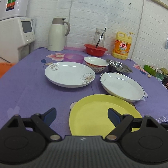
How long would a straight line from the cream thermos @ (x=58, y=35) to the yellow plate @ (x=94, y=116) be? Round it. Reply in plain English. Straight-line distance, the cream thermos @ (x=58, y=35) to the yellow plate @ (x=94, y=116): 62 centimetres.
how far away is the spot at (x=87, y=150) from the camera in this shot
Round it. Use a full sentence. Measured from the camera, the spot at (x=87, y=150) is 5 centimetres away.
Next, the distance between the red plastic basket @ (x=95, y=49) and the spot at (x=120, y=23). Round it. Use a full sentence. From the red plastic basket @ (x=95, y=49) to the spot at (x=120, y=23) it is 41 centimetres.
Which has the lower depth value, the yellow plate @ (x=94, y=116) or the spot at (x=80, y=60)? Use a full sentence. Looking at the yellow plate @ (x=94, y=116) and the spot at (x=80, y=60), the camera sits closer to the yellow plate @ (x=94, y=116).
Distance of the red plastic basket @ (x=95, y=49) from the lens? Round it. Use a full sentence. The z-distance from the camera to the red plastic basket @ (x=95, y=49) is 65 centimetres.
Which has the lower depth value, the cream thermos @ (x=58, y=35) or the spot at (x=151, y=80)? Use a full sentence. Between the cream thermos @ (x=58, y=35) and the spot at (x=151, y=80), the one more in the foreground is the spot at (x=151, y=80).
i need the depth for the spot at (x=10, y=97)
Round it. Use a full sentence. Relative to the camera, the spot at (x=10, y=97) sits at a depth of 21 centimetres.
